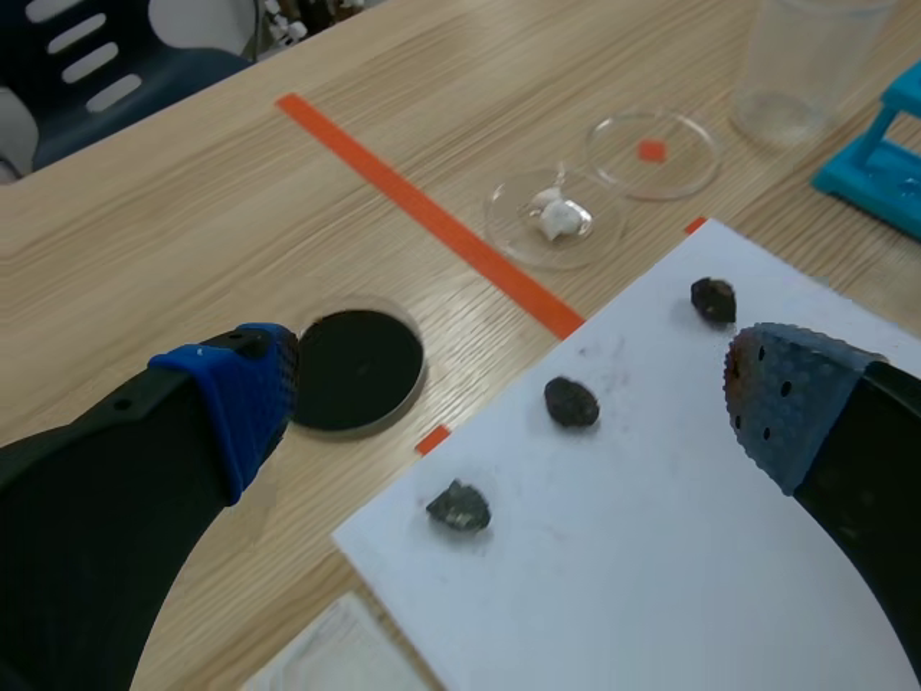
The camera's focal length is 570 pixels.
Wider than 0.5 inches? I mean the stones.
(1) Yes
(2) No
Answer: 1
